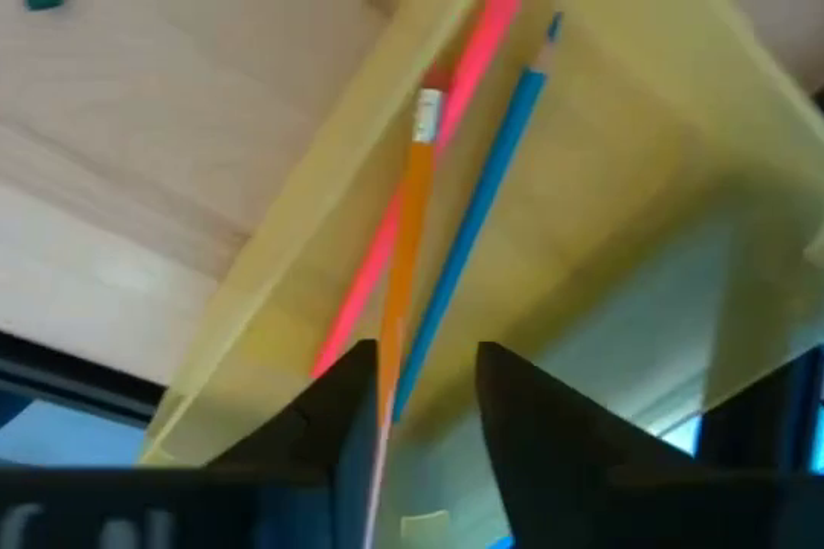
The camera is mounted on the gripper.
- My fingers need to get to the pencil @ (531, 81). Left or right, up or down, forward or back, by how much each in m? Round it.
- Right: 0.03 meters, up: 0.06 meters and forward: 0.06 meters.
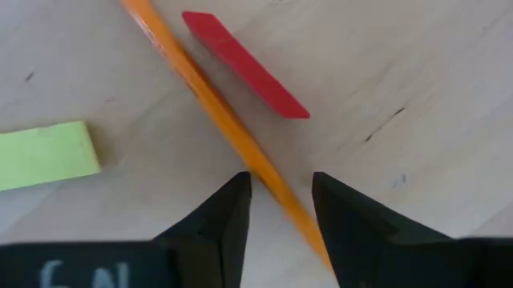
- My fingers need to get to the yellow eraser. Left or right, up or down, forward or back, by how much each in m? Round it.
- Left: 0.08 meters, up: 0.02 meters and back: 0.02 meters.
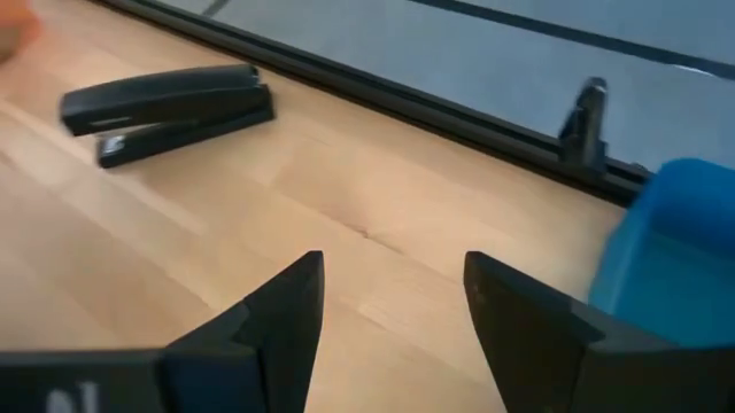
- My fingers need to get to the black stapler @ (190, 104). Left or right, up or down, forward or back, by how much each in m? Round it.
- Left: 0.15 meters, up: 0.03 meters and forward: 0.20 meters.
